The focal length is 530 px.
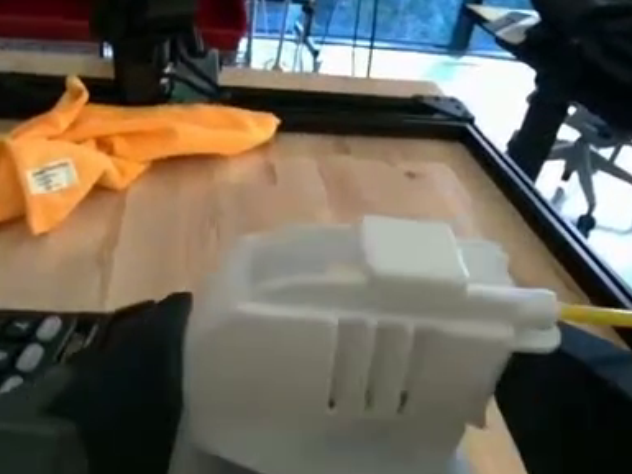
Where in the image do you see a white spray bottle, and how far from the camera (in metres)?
(373, 333), 0.078 metres

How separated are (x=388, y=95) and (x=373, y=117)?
0.063 metres

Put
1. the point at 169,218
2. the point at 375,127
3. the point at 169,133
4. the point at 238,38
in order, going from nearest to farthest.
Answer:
the point at 169,218 < the point at 169,133 < the point at 375,127 < the point at 238,38

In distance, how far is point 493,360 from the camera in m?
0.081

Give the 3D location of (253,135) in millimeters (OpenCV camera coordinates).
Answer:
(-62, -101, 524)

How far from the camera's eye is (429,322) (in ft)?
0.256

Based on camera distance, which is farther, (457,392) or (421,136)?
(421,136)

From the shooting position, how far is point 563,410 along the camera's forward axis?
8.3cm

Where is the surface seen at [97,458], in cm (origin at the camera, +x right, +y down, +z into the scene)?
(-2.9, 2.9, 6.9)

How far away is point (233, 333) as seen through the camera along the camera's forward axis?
77 millimetres

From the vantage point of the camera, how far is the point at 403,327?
78mm

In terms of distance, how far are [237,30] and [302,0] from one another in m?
1.065

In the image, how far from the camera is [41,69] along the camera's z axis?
602 millimetres

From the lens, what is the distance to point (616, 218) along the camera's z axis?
224.0 centimetres

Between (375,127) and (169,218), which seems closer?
(169,218)

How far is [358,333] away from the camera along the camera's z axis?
0.078 meters

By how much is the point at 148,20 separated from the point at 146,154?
12.6 cm

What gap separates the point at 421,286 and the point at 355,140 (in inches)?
20.70
